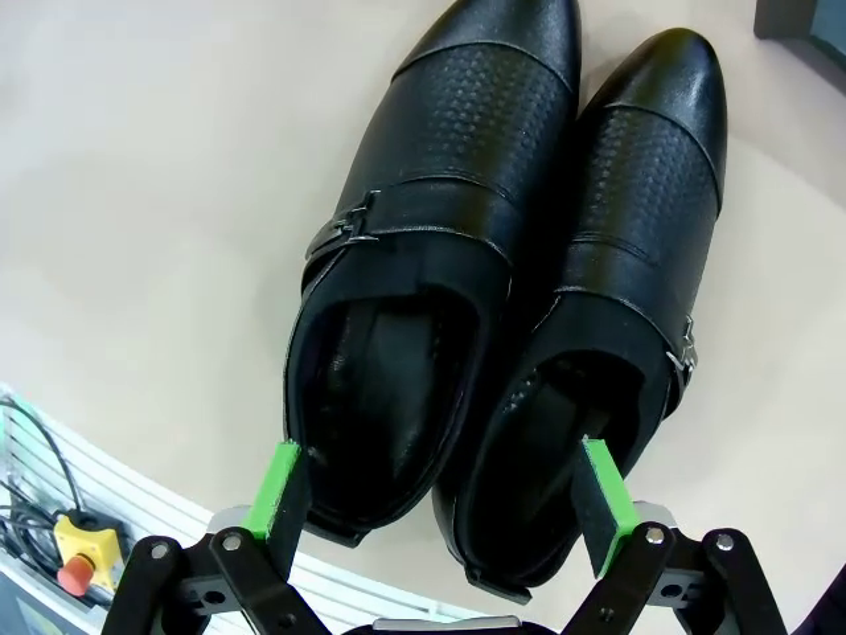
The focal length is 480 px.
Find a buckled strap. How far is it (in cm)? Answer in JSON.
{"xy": [459, 208], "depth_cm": 15.3}
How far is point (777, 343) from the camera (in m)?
0.23
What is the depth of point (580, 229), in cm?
15.8
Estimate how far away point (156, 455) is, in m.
0.28
